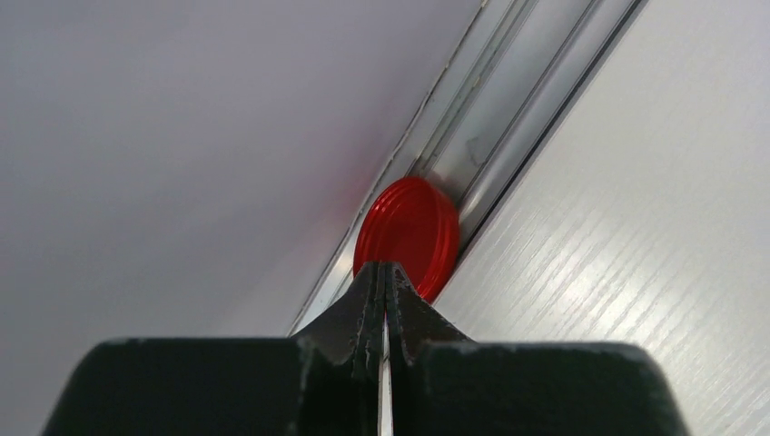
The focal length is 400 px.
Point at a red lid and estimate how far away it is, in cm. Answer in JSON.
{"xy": [409, 227], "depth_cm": 17.3}
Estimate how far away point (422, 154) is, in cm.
19.8
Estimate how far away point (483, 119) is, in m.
0.185
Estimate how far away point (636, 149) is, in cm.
13.7
